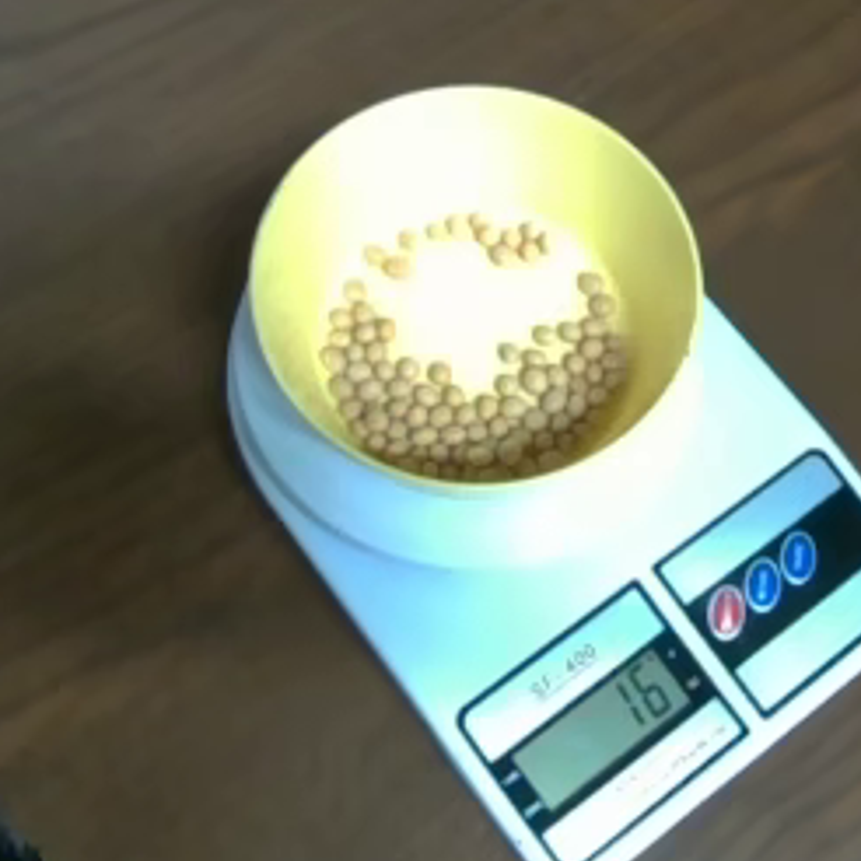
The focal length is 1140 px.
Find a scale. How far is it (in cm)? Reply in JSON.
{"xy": [614, 670], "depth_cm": 33.2}
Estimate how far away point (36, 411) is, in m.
0.368
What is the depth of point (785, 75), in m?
0.431
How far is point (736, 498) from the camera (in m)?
0.350
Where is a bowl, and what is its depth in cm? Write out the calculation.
Pixel: (463, 148)
Opposite edges: (250, 290), (701, 290)
Size in the image = 701 - 250 = 451 px
True size ~ 11.9 cm
Depth = focal length * true size / size in the image = 1140 * 11.9 / 451 = 30.1 cm
